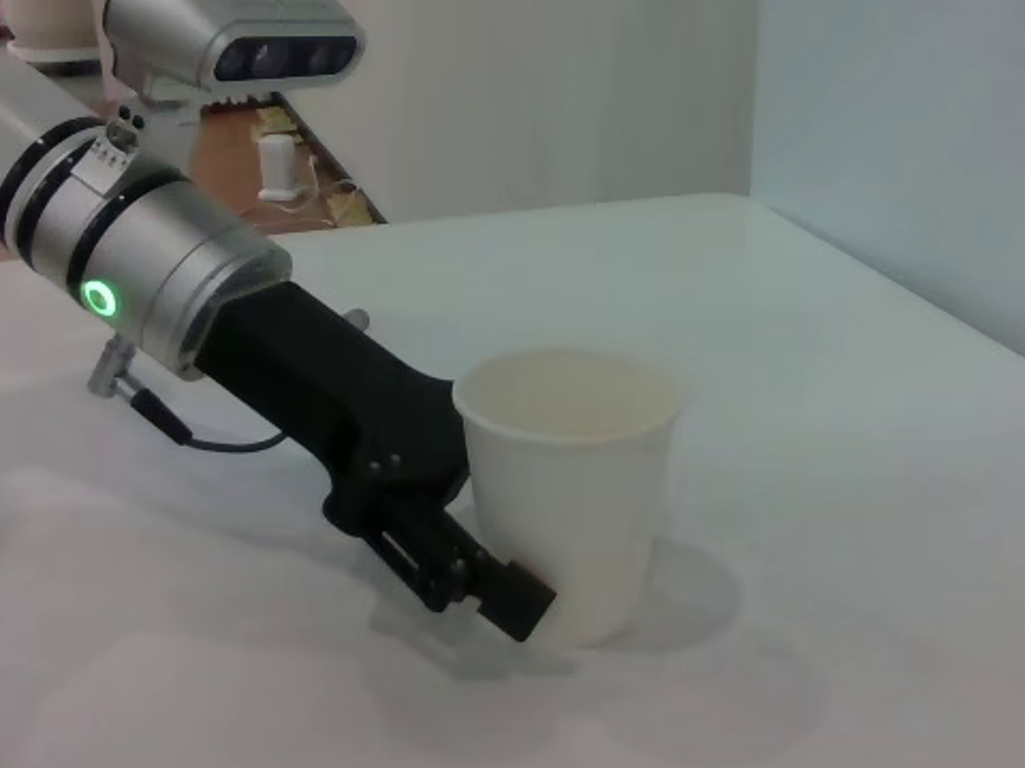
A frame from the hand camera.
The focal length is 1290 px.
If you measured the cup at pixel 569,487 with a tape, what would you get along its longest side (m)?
0.09

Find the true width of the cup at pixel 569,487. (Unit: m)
0.06

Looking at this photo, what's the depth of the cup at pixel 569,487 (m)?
0.37

